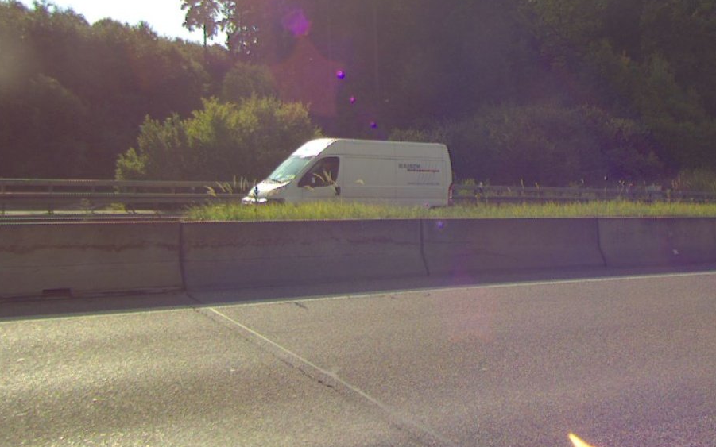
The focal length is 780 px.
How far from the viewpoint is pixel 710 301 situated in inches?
367

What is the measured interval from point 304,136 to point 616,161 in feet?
91.8

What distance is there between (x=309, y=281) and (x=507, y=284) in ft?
8.70

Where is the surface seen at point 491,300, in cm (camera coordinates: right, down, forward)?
(159, 87, 923)

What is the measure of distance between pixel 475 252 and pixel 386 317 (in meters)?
4.08

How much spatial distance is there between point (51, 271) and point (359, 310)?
357cm

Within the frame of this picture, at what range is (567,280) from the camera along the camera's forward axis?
1105cm

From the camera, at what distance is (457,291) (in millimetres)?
9862

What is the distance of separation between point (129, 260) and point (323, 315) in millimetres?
2820

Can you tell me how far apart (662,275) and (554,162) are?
43.5m

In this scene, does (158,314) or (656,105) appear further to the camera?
(656,105)

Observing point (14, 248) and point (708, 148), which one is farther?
point (708, 148)

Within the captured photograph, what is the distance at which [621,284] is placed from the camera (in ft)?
35.0

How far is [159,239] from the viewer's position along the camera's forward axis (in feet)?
32.4

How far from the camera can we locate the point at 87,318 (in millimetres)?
8017

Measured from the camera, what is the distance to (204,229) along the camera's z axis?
1012 centimetres

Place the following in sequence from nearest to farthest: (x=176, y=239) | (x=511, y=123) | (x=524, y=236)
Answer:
1. (x=176, y=239)
2. (x=524, y=236)
3. (x=511, y=123)

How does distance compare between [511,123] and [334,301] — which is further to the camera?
[511,123]

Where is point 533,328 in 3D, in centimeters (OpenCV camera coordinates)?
(175, 100, 775)

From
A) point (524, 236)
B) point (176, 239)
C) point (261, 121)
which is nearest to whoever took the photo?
point (176, 239)

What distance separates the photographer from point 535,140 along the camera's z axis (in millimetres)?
53884

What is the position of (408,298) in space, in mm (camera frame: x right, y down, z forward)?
(610, 857, 9312)

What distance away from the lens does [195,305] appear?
8839 millimetres
